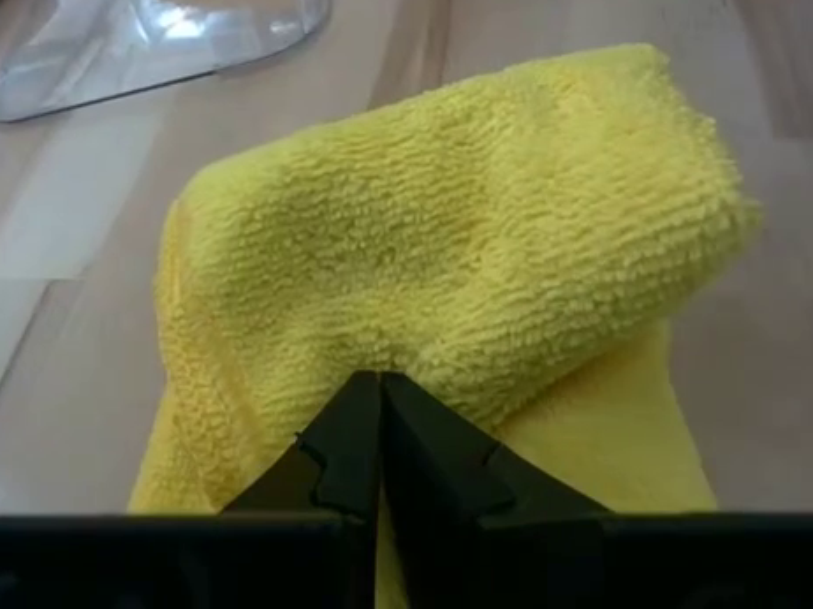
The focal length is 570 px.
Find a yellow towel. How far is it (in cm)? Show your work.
Position in the image: (465, 240)
Opposite edges: (156, 279), (709, 277)
Size in pixels = sqrt((709 - 156)^2 + (279 - 277)^2) = 553 px
Physical size ≈ 9.6 cm
Depth = focal length * physical size / size in pixels = 570 * 9.6 / 553 = 9.9 cm
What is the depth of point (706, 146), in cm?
8.9
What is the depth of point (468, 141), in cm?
10.3
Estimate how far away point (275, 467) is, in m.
0.068
